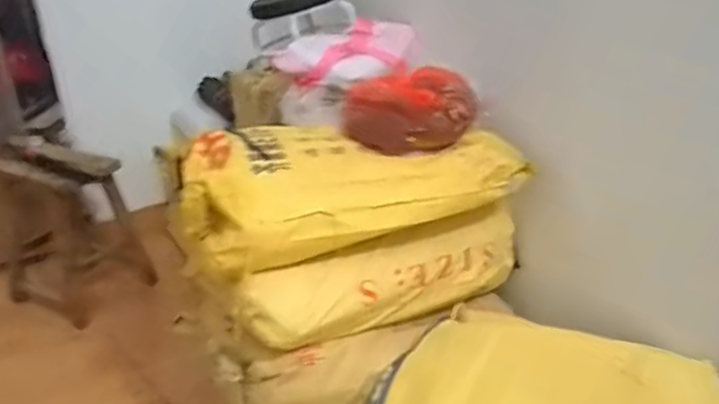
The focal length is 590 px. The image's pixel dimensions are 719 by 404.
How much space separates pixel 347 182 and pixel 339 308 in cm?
22.7

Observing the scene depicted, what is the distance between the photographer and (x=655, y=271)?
3.390ft

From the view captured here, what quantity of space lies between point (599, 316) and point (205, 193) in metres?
0.751

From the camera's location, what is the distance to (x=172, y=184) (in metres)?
1.236

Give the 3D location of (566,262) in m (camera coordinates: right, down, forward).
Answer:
(0.413, 0.120, 1.177)

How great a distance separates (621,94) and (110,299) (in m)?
1.871

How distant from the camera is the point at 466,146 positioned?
117.9 centimetres

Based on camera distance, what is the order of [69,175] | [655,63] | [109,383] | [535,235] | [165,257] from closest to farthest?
[655,63]
[535,235]
[109,383]
[69,175]
[165,257]

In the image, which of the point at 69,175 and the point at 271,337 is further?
the point at 69,175

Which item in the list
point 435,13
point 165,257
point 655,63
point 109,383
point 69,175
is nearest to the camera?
point 655,63

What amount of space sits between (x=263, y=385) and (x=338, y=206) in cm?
35.0

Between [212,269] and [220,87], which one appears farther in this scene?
[220,87]

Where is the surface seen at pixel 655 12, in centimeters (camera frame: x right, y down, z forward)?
(54.8, -35.2, 109.2)

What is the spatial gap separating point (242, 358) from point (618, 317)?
683 millimetres

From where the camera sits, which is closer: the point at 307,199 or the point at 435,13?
the point at 307,199

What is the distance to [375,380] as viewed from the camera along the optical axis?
3.631 feet

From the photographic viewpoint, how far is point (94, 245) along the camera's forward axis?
2464mm

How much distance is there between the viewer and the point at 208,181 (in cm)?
101.6

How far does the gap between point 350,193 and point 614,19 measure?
1.976ft

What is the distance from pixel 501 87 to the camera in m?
1.290

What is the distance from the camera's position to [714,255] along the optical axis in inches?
38.27

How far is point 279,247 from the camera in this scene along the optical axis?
3.286 ft

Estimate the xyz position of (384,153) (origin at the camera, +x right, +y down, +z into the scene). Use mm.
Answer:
(48, -93, 1134)
